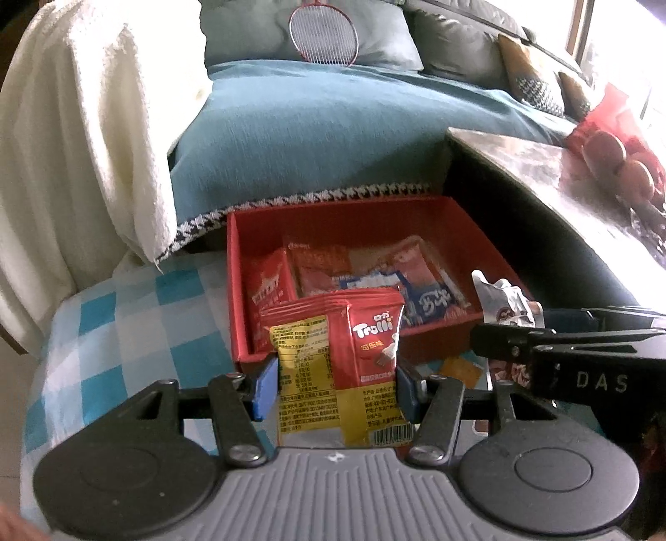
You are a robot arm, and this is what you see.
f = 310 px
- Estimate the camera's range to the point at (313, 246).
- Around 37.0 centimeters.
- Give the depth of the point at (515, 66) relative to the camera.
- Around 84.8 centimeters.
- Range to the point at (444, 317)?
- Around 28.5 centimeters.
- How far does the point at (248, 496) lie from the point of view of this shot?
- Around 4.6 centimeters.
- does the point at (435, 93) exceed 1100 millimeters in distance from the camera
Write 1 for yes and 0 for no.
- 0
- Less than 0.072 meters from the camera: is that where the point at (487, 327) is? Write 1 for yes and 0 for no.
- 0
